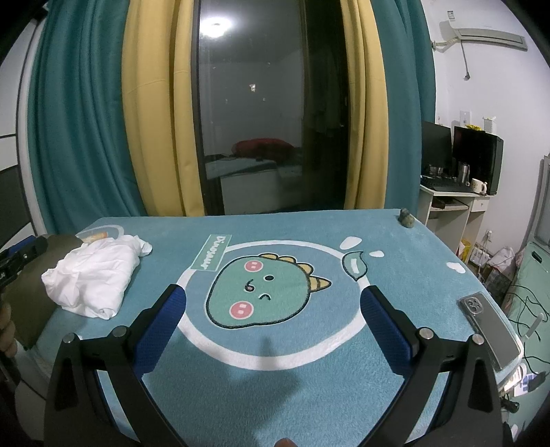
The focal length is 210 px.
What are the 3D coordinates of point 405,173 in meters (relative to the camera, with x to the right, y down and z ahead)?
(0.679, -0.282, 0.915)

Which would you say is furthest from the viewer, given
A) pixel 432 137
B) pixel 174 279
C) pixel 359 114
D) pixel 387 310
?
pixel 432 137

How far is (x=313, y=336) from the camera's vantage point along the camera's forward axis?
0.239m

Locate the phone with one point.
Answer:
[490, 330]

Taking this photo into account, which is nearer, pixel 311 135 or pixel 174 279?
pixel 174 279

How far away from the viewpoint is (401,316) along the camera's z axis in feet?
0.236

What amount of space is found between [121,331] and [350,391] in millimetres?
217

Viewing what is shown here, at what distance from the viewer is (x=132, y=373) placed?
4.2 centimetres

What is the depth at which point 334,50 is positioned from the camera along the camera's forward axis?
0.858m

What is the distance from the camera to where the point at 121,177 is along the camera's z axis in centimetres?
61.7

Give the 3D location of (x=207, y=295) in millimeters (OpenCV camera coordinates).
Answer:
(-106, 108, 317)

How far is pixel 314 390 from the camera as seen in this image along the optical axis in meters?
0.171

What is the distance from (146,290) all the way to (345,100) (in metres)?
1.140

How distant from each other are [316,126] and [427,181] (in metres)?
0.737

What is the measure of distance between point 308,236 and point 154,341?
15.84 inches

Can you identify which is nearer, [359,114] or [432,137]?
[359,114]

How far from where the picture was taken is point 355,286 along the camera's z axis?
0.307m

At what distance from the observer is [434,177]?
3.397 feet
